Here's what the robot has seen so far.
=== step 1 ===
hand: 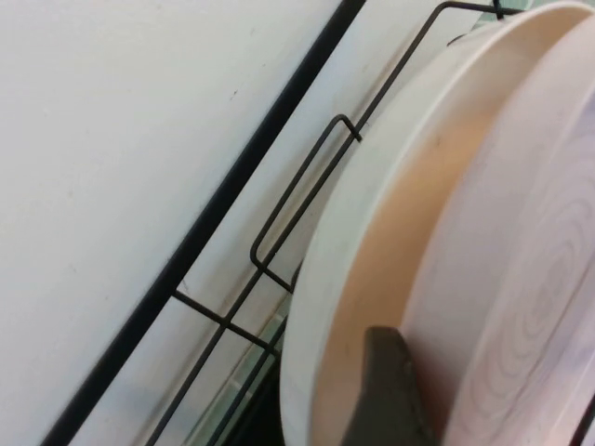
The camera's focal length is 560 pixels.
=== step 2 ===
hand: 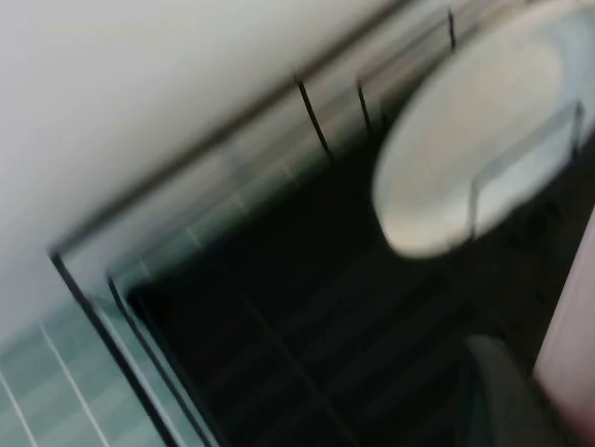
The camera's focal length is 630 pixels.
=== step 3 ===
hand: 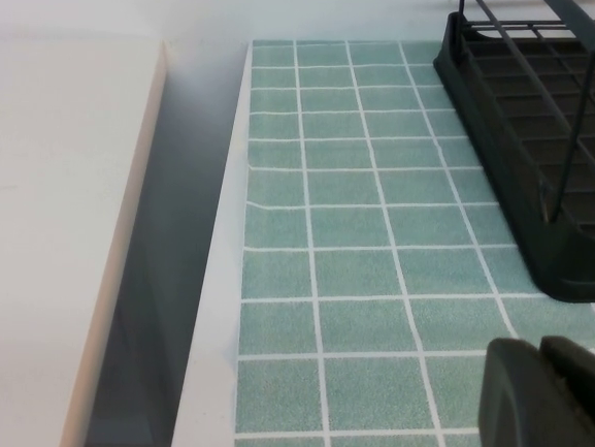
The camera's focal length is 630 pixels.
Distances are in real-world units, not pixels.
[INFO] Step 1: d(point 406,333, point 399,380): 2.2 cm
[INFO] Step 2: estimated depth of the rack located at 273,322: 47.1 cm
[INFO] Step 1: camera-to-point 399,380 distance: 9.0 cm
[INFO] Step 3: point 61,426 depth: 27.0 cm
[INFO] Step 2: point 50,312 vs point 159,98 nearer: point 159,98
